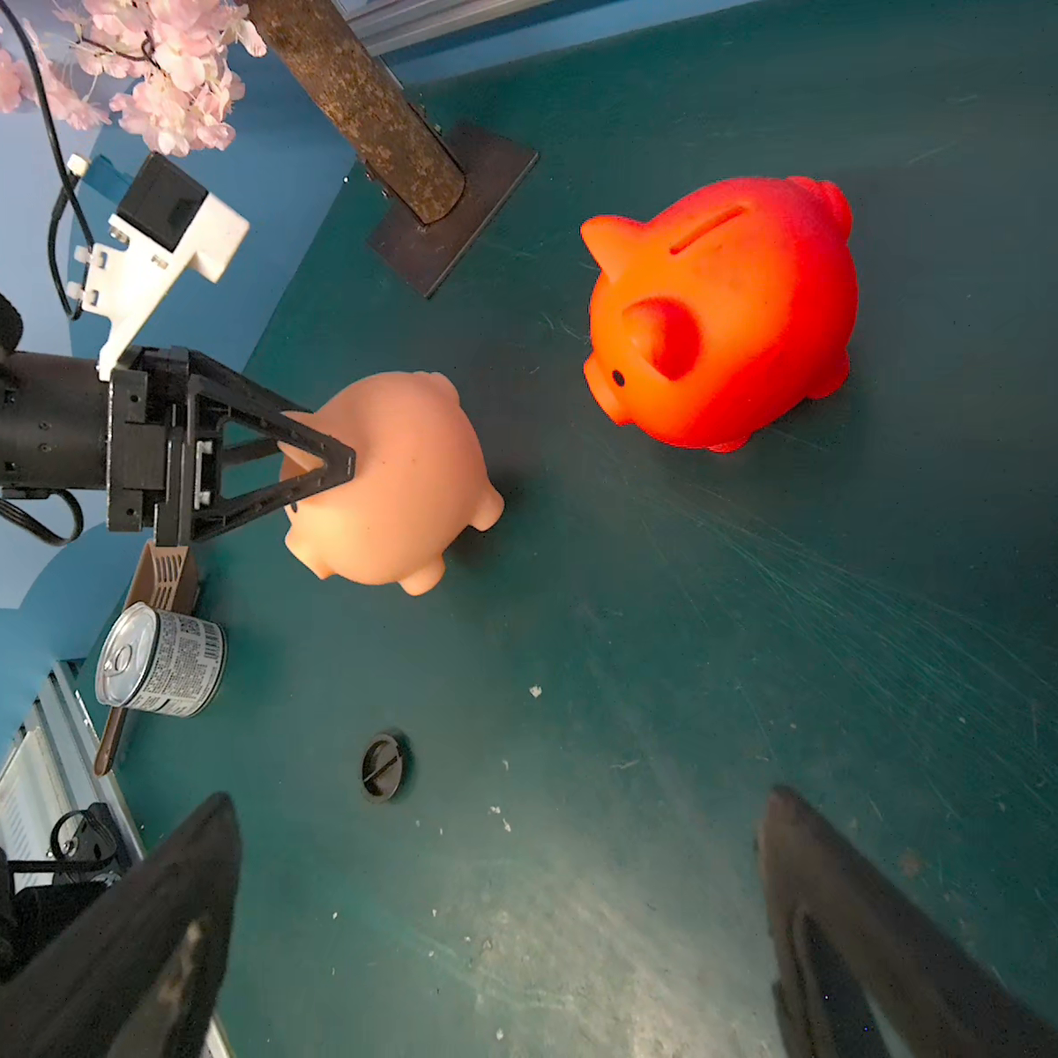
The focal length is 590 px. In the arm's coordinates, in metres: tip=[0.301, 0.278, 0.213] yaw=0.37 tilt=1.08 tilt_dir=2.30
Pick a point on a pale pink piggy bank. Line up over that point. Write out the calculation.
Pale pink piggy bank: pixel (374, 531)
Going straight down, the gripper lands at: (754, 857)
Gap right in the image ≈ -0.144 m
Gap up in the image ≈ 0.140 m
Image right, in the arm's axes = (cos(yaw), sin(yaw)) = (cos(0.37), sin(0.37)) = (0.932, 0.362)
Image up, in the arm's axes = (-sin(yaw), cos(yaw)) = (-0.362, 0.932)
Move = gap right × image right + gap up × image up = -0.144 × (0.932, 0.362) + 0.140 × (-0.362, 0.932) = (-0.185, 0.078) m
Goal = tip + move = (0.301, 0.278) + (-0.185, 0.078) = (0.116, 0.356) m
Distance to move = √((-0.185)² + 0.078²) = 0.201 m
Lined up to begin with (within 0.02 m)? 0.201 ≥ 0.02, so no
